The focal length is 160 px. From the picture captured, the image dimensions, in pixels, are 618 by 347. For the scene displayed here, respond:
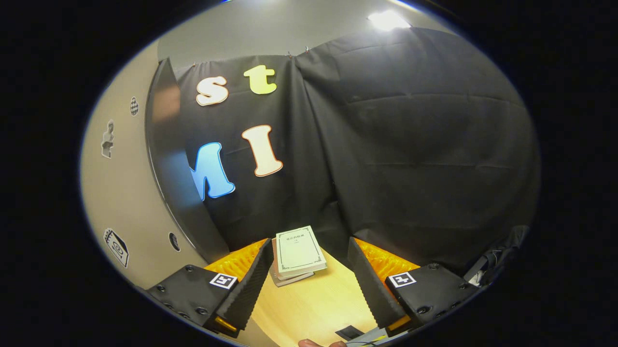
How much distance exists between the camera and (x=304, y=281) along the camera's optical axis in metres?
0.484

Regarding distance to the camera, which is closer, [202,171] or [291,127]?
[202,171]

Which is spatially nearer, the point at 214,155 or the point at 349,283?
the point at 349,283

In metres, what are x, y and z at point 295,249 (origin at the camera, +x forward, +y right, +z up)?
(0.528, -0.055, -0.316)

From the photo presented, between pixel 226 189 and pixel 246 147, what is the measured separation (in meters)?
0.263

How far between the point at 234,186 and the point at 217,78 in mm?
724

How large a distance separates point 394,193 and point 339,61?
0.864m

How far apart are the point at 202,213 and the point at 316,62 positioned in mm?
1067

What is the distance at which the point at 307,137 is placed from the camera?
84.3 centimetres

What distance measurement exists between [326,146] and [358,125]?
0.216 metres

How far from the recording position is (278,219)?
861mm

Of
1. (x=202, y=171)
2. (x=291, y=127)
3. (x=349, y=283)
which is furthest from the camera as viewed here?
(x=291, y=127)

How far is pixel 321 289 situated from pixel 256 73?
1.319 metres

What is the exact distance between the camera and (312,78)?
2.482ft

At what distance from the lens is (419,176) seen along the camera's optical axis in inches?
22.96

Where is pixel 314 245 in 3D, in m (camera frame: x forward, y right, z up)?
(0.533, 0.017, -0.293)

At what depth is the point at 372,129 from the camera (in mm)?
670

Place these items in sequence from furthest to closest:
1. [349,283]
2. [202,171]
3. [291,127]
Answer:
[291,127]
[202,171]
[349,283]

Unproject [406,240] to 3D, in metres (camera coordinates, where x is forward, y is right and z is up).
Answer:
(0.702, 0.572, -0.425)

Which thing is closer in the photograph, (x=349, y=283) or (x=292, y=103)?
(x=349, y=283)

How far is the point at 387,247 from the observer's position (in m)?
0.809

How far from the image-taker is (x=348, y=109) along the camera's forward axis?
0.711 metres

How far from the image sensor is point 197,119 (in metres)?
0.566
